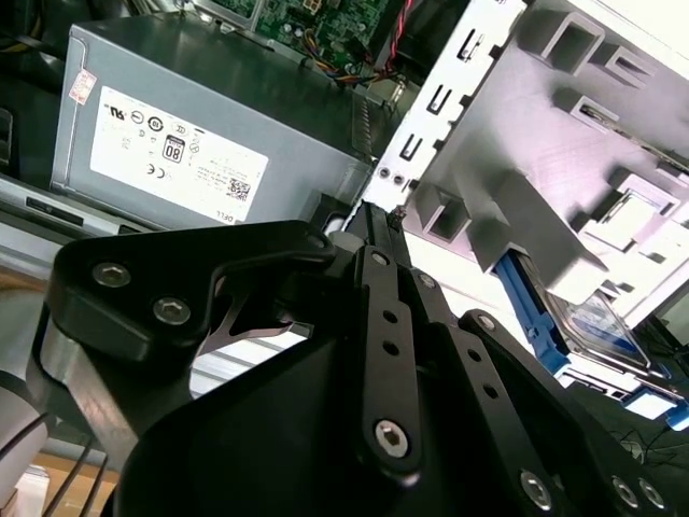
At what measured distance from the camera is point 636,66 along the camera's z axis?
0.291 m

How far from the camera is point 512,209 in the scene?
13.30 inches

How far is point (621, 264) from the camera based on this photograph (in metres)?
0.408

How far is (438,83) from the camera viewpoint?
0.165 meters

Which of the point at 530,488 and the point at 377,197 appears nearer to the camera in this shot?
the point at 530,488

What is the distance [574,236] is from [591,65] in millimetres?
142

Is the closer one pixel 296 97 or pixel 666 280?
pixel 296 97

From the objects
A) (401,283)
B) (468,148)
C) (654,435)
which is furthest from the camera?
(654,435)

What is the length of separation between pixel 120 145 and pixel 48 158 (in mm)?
82

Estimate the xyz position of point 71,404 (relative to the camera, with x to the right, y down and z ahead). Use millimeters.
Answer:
(-52, 28, 81)

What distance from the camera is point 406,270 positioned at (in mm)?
129

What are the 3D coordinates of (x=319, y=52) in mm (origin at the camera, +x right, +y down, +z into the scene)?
(-17, -145, 301)

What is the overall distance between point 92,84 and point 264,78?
8.9 centimetres

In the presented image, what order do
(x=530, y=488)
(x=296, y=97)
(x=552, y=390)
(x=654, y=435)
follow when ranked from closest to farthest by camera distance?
(x=530, y=488)
(x=552, y=390)
(x=296, y=97)
(x=654, y=435)

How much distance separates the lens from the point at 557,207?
37.4 centimetres

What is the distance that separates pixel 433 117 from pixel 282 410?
0.139m

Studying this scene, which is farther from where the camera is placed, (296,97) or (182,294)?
(296,97)

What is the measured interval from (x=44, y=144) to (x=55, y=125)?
0.044 meters

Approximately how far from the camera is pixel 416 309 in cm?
11.3

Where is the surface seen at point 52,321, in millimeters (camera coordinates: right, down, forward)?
(-51, 11, 74)

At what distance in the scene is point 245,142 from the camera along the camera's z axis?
0.195 metres

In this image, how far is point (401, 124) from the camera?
6.84 inches

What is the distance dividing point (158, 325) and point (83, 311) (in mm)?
12
